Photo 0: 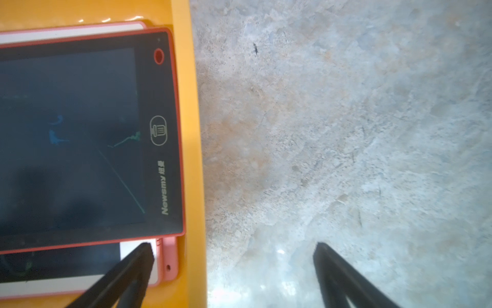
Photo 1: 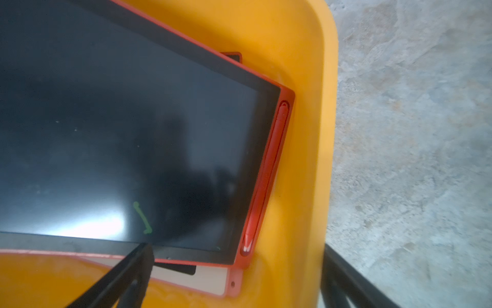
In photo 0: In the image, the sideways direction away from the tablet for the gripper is right.
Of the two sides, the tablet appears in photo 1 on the left.
